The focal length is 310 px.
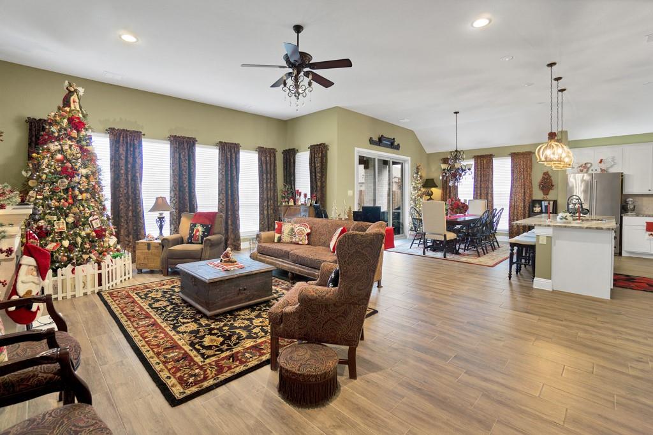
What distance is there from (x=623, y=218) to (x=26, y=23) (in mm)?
10739

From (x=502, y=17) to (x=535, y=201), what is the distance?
638 centimetres

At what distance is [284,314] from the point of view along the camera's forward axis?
7.54 feet

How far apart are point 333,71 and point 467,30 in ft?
6.48

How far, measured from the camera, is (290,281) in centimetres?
476

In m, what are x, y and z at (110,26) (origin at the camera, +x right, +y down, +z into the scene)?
(-2.50, -2.21, 3.63)

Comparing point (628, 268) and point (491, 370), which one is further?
point (628, 268)

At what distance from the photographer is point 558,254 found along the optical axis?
4.30 metres

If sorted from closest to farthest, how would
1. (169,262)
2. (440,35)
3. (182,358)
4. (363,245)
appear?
(363,245) → (182,358) → (440,35) → (169,262)

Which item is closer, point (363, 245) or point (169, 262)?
point (363, 245)

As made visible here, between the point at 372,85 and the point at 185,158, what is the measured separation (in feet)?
12.8

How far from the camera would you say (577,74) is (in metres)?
5.09

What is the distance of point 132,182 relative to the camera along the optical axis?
5707 millimetres

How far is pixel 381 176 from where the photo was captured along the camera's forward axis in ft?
27.9

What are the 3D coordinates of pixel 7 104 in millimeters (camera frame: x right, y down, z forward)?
(-4709, -1675, 4629)

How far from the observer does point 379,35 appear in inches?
151

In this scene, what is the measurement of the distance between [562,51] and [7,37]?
23.5 feet

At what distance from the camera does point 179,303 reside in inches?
149

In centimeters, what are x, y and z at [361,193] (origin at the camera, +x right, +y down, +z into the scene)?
(87, -59, 782)

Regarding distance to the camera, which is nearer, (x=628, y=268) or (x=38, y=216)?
(x=38, y=216)

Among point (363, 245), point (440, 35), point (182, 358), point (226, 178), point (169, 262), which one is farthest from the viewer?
point (226, 178)

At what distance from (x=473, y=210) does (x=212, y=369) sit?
8.04 meters

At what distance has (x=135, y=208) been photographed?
5.73 metres
